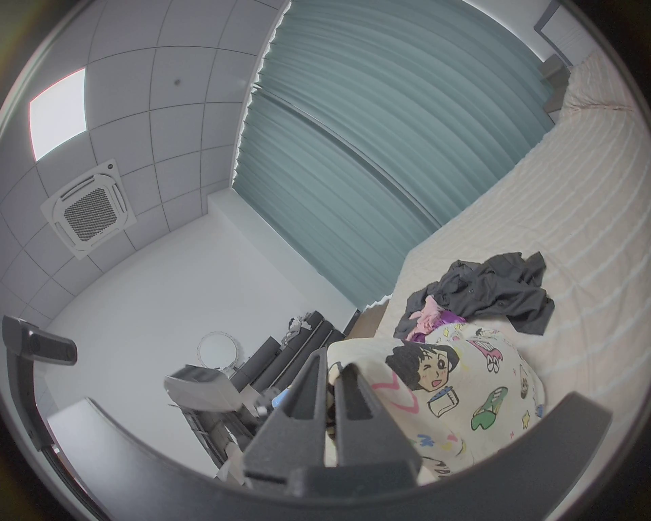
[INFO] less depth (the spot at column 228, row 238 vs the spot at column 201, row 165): the spot at column 201, row 165
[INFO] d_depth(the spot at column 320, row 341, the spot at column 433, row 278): 4 feet
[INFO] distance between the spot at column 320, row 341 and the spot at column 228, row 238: 7 feet
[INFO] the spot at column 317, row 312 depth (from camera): 7 feet
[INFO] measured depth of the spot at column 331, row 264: 8 feet
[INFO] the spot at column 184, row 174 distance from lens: 6 feet
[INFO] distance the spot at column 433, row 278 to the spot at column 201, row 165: 9 feet
